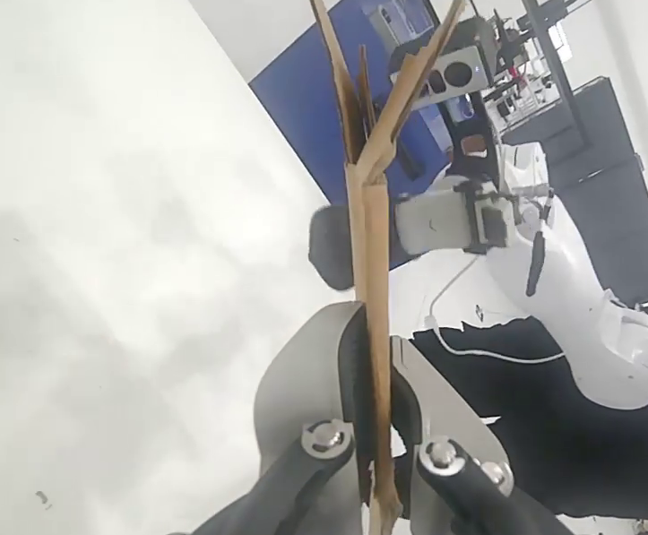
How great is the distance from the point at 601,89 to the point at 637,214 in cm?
115.6

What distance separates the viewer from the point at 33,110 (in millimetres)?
371

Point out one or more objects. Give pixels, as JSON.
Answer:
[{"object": "cardboard panel", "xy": [371, 297]}]

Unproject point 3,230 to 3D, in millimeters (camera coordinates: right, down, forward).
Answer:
(-211, -23, 311)

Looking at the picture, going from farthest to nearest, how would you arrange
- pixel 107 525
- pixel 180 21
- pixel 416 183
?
pixel 416 183
pixel 180 21
pixel 107 525

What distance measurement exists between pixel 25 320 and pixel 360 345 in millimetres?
269

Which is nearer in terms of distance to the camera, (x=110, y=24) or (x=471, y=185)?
(x=471, y=185)

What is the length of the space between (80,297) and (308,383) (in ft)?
0.928

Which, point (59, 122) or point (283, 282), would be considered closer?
point (59, 122)

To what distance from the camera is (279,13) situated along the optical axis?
259.9cm

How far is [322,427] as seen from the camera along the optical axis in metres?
0.088

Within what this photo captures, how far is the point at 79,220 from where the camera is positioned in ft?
1.171

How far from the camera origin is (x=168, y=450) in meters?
0.317

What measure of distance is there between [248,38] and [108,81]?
1.980 metres

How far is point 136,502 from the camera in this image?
0.284 meters

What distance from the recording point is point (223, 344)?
405 millimetres

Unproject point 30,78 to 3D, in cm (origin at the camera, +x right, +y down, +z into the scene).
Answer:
(-22.9, -14.6, 38.2)

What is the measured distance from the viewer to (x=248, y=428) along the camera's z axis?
1.248 ft
